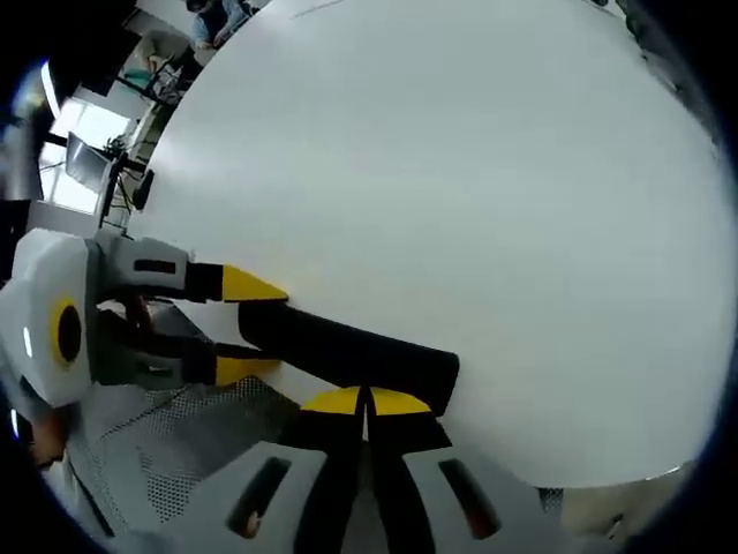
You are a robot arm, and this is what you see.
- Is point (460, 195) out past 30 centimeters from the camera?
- No
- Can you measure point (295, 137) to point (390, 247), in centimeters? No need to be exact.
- The estimated distance from point (390, 247) to point (295, 137) is 14 centimeters.
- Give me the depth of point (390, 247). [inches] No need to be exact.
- From where the picture was taken, point (390, 247) is about 6 inches away.
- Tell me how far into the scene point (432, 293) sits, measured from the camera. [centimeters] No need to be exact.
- In camera coordinates, point (432, 293) has a depth of 13 centimeters.
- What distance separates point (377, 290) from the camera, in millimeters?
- The estimated depth of point (377, 290) from the camera is 141 millimeters.
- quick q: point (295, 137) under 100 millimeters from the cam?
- No
